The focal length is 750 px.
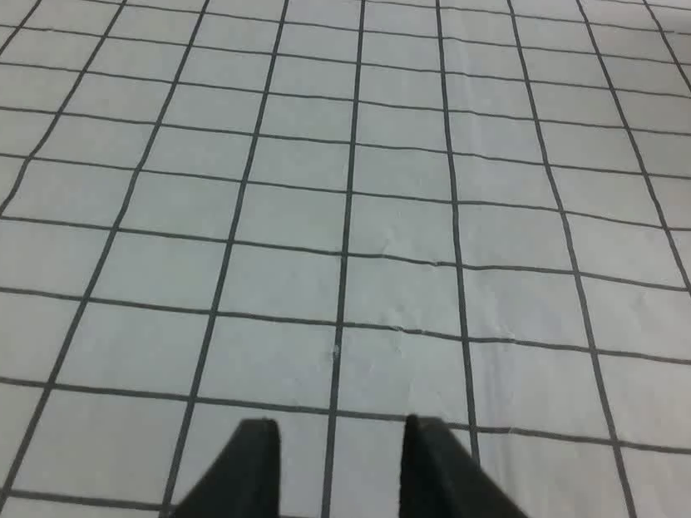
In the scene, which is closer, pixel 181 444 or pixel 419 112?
pixel 181 444

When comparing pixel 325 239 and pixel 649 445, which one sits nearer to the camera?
pixel 649 445

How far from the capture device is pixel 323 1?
484mm

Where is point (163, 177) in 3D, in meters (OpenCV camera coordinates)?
(-0.082, -0.037, 0.337)

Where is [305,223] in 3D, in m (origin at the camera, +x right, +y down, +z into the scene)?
(-0.017, -0.016, 0.325)

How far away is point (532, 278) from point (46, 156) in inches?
8.70

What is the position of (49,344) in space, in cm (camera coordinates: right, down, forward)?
(-10.5, 3.0, 26.3)

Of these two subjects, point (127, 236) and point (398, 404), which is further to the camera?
point (127, 236)

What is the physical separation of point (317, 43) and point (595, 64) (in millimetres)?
166

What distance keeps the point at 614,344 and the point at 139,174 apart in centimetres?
21.3

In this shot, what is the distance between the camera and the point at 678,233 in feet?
1.140

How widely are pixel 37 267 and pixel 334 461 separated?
0.459 ft

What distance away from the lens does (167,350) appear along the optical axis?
0.267m

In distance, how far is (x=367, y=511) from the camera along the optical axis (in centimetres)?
23.0

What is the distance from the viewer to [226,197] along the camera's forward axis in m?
0.332

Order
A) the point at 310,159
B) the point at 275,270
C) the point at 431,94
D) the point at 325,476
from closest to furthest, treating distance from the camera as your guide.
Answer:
the point at 325,476
the point at 275,270
the point at 310,159
the point at 431,94

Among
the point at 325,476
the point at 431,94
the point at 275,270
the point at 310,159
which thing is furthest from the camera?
the point at 431,94

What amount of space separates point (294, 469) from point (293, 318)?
65 millimetres

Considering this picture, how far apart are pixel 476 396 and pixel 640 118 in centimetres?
22.6

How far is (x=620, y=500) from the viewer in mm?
244

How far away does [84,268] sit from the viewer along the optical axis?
290mm

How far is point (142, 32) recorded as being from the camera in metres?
0.429

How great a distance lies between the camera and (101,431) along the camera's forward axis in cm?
24.1
